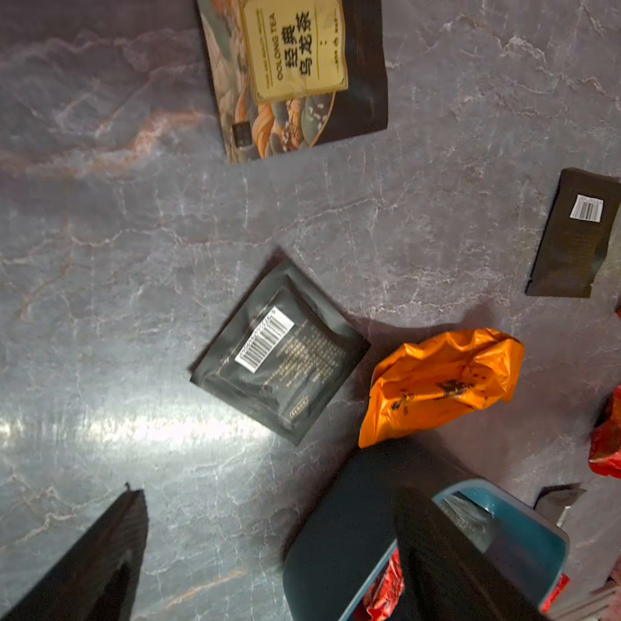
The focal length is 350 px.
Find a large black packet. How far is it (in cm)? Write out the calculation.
Location: (286, 350)
Endpoints: (241, 411), (326, 297)
Span in pixels = sqrt((326 - 241)^2 + (411 - 297)^2) = 142 px
True span ≈ 8.0 cm
Depth = focal length * true span / span in pixels = 350 * 8.0 / 142 = 19.7 cm
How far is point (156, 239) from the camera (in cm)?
16.2
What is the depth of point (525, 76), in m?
0.22
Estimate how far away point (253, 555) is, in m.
0.24
